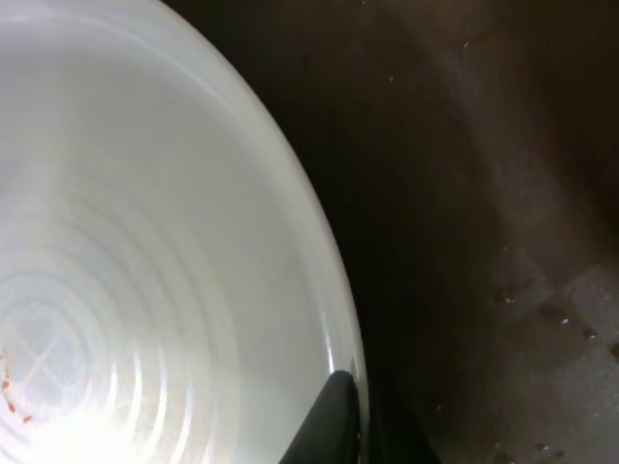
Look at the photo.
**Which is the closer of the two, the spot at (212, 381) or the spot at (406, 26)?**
the spot at (406, 26)

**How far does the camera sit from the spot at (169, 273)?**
11.7 cm

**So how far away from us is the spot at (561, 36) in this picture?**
8.2 cm

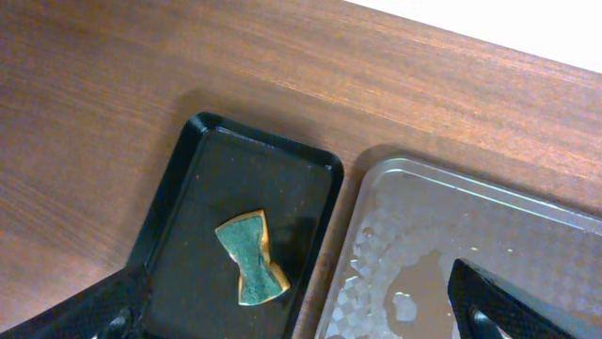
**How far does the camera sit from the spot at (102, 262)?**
35.4 cm

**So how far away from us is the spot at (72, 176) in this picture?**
37.4 cm

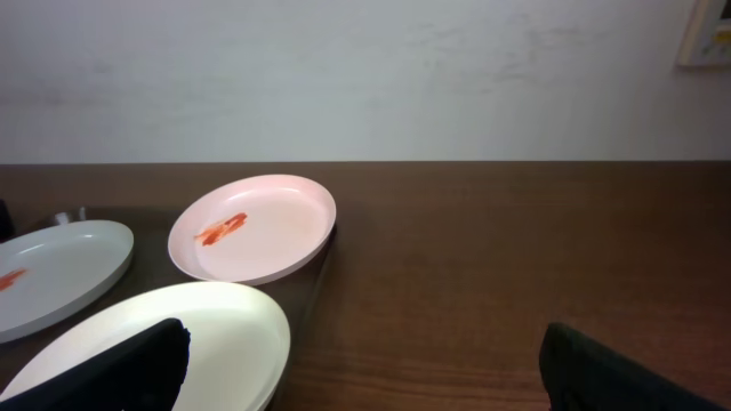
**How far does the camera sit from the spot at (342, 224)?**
46.2 cm

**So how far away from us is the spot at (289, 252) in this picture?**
40.5 cm

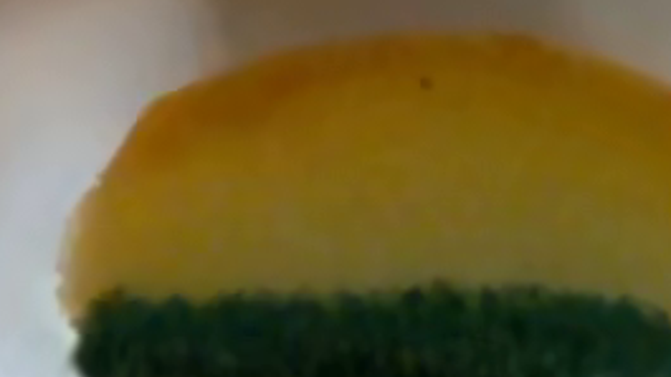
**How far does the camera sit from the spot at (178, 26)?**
7.9 cm

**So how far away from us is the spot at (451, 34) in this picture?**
7.7 cm

